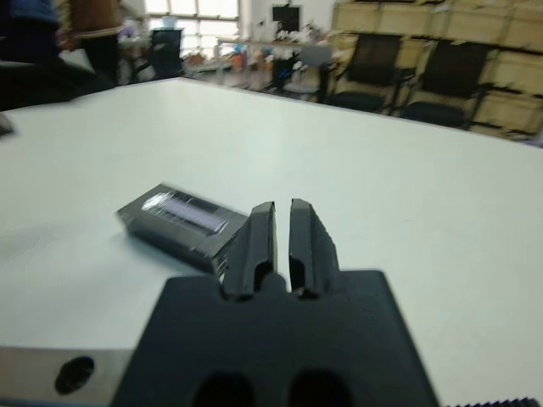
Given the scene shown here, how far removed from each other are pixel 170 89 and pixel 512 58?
2.38 meters

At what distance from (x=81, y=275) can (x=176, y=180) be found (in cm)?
16.0

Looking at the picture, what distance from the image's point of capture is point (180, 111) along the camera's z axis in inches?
22.41

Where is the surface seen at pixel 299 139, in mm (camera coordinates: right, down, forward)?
(35, -142, 456)

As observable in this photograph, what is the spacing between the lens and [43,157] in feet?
1.21

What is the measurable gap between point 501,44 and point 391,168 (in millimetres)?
2332

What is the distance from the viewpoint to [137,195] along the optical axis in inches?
11.54

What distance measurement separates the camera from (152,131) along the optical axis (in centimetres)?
46.0

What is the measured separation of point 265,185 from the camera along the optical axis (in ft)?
1.06

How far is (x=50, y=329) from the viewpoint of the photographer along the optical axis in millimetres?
162

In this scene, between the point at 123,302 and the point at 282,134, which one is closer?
the point at 123,302

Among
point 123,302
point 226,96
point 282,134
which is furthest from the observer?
point 226,96

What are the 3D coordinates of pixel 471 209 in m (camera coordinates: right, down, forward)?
(0.223, -0.009, 0.293)

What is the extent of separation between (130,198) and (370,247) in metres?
0.27

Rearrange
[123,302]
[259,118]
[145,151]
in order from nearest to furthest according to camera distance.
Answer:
[123,302] < [145,151] < [259,118]

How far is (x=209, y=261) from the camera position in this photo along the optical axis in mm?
193

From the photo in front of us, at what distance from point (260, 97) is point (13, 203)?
0.58 meters

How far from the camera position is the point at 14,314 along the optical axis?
169 millimetres

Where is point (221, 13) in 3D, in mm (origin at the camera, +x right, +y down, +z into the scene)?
(-959, -3302, 4025)

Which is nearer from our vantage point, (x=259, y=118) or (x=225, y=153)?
(x=225, y=153)

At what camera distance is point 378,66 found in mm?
2095

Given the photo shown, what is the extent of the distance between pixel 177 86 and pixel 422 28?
2.24 m
